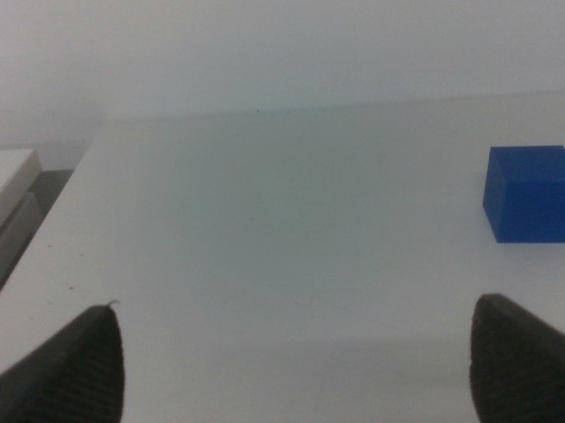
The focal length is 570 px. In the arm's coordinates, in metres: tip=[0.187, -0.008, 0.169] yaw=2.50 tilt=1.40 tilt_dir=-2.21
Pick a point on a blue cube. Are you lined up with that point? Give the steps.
Blue cube: pixel (531, 193)
Going straight down, the gripper lands: below the image
Offset right in the image ≈ 0.161 m
Offset up in the image ≈ 0.239 m
Image right, in the arm's axes = (cos(yaw), sin(yaw)) = (cos(2.50), sin(2.50)) = (-0.801, 0.598)
Image up, in the arm's axes = (-sin(yaw), cos(yaw)) = (-0.598, -0.801)
Move = offset right * image right + offset up * image up = 0.161 * (-0.801, 0.598) + 0.239 * (-0.598, -0.801) = (-0.272, -0.095) m
New position = tip + move = (0.187, -0.008) + (-0.272, -0.095) = (-0.085, -0.103) m
Distance to move = sqrt((-0.272)^2 + (-0.095)^2) = 0.288 m
Lined up (within 0.02 m)? 0.288 >= 0.02, so no
